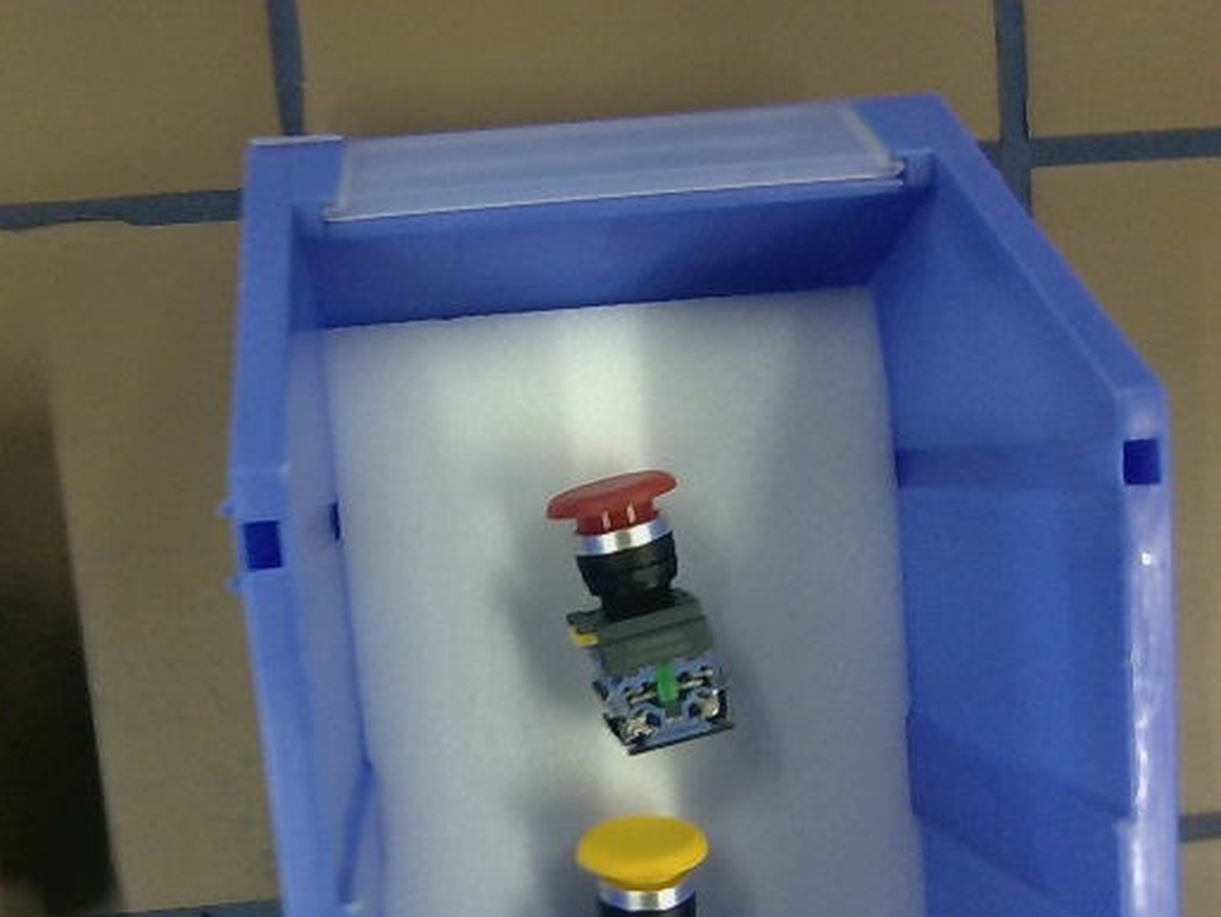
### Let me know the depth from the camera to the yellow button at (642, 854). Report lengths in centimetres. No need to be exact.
33 centimetres

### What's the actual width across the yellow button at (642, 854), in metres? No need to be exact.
0.04 metres

